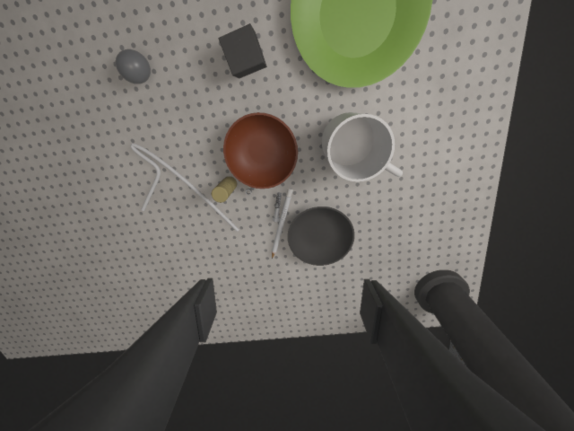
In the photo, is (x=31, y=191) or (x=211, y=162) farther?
(x=31, y=191)

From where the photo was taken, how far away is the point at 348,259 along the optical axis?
0.459 m

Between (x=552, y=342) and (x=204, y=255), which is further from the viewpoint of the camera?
(x=552, y=342)

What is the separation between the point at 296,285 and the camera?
1.598 feet

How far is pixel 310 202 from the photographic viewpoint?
1.374 ft

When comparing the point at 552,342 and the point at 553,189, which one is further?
the point at 552,342

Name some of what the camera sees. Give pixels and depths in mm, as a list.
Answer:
- bowl (260,150): 384 mm
- cylinder (224,189): 353 mm
- mug (359,146): 376 mm
- plate (358,37): 323 mm
- cube (242,51): 302 mm
- bolt (277,207): 415 mm

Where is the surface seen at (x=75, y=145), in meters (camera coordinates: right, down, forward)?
(-0.333, -0.111, 0.398)

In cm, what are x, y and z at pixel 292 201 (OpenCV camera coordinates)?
(1.0, -2.3, 41.9)

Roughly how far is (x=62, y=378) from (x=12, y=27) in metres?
2.584

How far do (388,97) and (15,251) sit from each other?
28.16 inches

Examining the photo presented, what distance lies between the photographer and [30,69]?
0.358 metres

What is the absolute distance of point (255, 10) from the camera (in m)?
0.319

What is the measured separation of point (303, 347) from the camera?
1.694 m

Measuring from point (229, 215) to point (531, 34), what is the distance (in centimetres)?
136.2

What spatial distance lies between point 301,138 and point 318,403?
2.201 meters

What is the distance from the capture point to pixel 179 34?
0.333 metres

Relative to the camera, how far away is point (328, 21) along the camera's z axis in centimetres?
31.8
